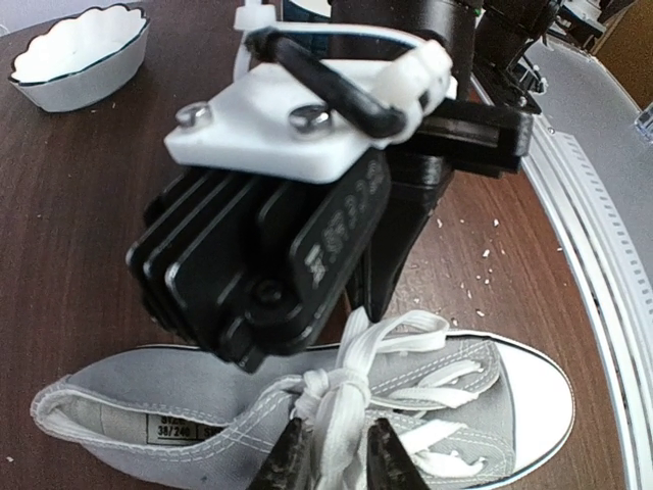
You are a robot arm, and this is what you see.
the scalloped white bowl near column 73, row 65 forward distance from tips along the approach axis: 9.4in
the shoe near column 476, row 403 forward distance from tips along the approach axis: 1.3in
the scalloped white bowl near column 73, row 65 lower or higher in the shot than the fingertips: higher
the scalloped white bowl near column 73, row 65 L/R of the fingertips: left
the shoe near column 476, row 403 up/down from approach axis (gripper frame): 1.1in down
